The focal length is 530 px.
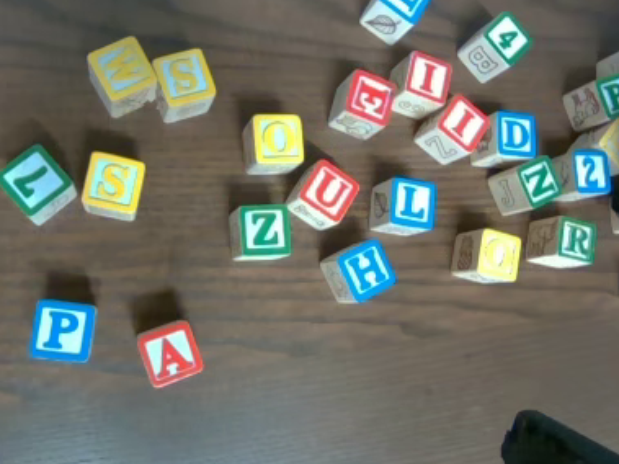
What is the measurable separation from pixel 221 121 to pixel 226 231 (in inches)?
2.80

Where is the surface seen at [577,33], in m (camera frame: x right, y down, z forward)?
(0.208, -0.156, 0.449)

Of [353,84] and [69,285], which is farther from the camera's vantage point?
[353,84]

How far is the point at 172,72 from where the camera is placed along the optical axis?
30.3cm

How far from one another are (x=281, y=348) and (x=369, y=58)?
0.210 meters

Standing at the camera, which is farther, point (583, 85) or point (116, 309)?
point (583, 85)

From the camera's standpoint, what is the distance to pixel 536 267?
40.6 cm

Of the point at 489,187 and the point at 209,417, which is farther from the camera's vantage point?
the point at 489,187

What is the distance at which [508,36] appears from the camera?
1.268 feet

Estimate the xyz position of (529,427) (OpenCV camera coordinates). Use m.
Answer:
(0.036, 0.032, 0.090)

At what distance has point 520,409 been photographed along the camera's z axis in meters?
0.386

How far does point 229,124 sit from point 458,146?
0.490 feet

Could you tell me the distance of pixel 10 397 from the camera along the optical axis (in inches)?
10.88

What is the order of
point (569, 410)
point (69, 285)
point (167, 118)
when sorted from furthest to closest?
point (569, 410) → point (167, 118) → point (69, 285)

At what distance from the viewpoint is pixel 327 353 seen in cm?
34.3

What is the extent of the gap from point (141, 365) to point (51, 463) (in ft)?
0.240

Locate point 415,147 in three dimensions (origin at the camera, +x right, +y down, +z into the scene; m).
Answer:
(0.073, -0.059, 0.386)

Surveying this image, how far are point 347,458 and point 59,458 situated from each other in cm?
17.6

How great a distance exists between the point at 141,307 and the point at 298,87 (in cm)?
17.8

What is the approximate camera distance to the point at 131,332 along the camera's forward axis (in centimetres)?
30.4

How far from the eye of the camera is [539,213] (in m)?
0.414

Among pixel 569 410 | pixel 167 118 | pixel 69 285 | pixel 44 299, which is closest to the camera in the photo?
pixel 44 299

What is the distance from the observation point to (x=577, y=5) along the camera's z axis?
17.83 inches
